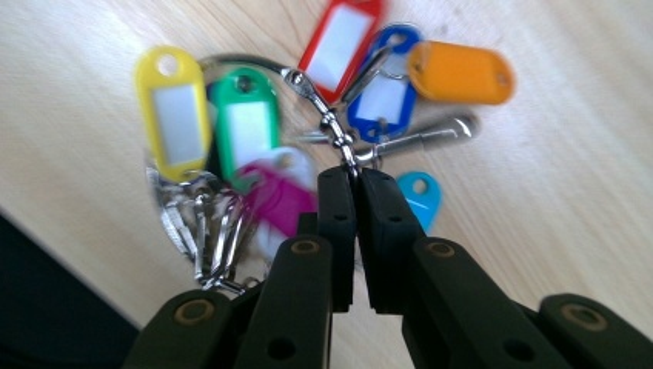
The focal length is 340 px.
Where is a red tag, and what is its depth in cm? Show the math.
Position in the image: (336, 49)
Edge pixels: (314, 31), (364, 55)
Size in the image = √((364 - 314)² + (55 - 31)²) = 55 px
True size ≈ 2.0 cm
Distance = focal length · true size / size in the image = 340 · 2.0 / 55 = 12.4 cm
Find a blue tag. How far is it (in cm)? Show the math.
Position in the image: (379, 111)
Edge pixels: (371, 142), (404, 25)
Size in the image = √((404 - 371)² + (142 - 25)²) = 122 px
True size ≈ 4.5 cm
Distance = focal length · true size / size in the image = 340 · 4.5 / 122 = 12.5 cm
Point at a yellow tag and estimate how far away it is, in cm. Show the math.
Position in the image: (168, 71)
Edge pixels: (162, 46), (189, 178)
Size in the image = √((189 - 162)² + (178 - 46)²) = 135 px
True size ≈ 4.6 cm
Distance = focal length · true size / size in the image = 340 · 4.6 / 135 = 11.6 cm
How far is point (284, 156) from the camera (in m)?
0.12
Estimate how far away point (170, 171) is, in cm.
12.1
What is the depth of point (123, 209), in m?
0.14
